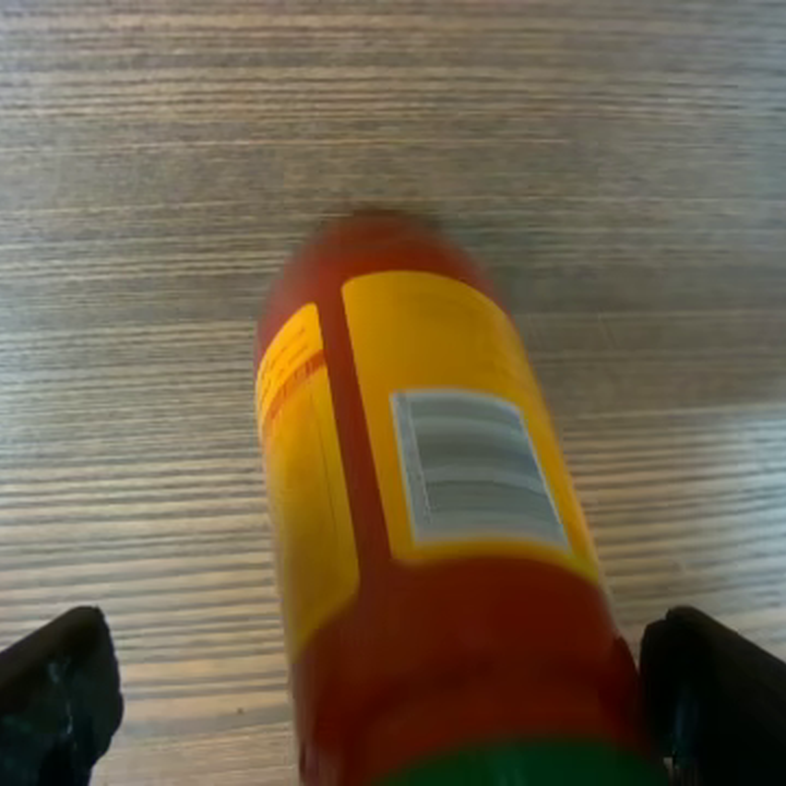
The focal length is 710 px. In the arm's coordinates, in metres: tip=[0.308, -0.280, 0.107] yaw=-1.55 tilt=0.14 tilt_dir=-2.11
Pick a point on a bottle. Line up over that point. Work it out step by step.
Bottle: pixel (463, 673)
Spot straight below the gripper: (340, 303)
Gap right in the image ≈ 0.006 m
Gap up in the image ≈ 0.015 m (measured in the arm's xy plane; from this camera angle, the point appears below the landing spot)
Image right, in the arm's axes = (cos(yaw), sin(yaw)) = (cos(-1.55), sin(-1.55)) = (0.021, -1.000)
Image up, in the arm's axes = (-sin(yaw), cos(yaw)) = (1.000, 0.021)
Move = gap right × image right + gap up × image up = 0.006 × (0.021, -1.000) + 0.015 × (1.000, 0.021) = (0.015, -0.006) m
Goal = tip + move = (0.308, -0.280) + (0.015, -0.006) = (0.323, -0.286) m
Length of the move = √(0.015² + (-0.006)²) = 0.016 m
Lined up before the move (within 0.02 m)? 0.016 < 0.02, so yes
